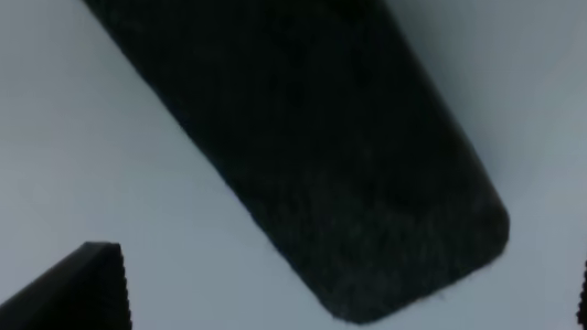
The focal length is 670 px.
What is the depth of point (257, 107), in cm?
14.0
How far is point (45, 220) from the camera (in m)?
0.172
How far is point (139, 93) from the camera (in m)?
0.160
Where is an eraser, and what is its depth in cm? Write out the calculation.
Location: (290, 70)
Endpoints: (200, 149), (395, 21)
Size in the image = sqrt((395 - 200)^2 + (149 - 21)^2) = 233 px
True size: about 5.0 cm
Depth = focal length * true size / size in the image = 670 * 5.0 / 233 = 14.4 cm
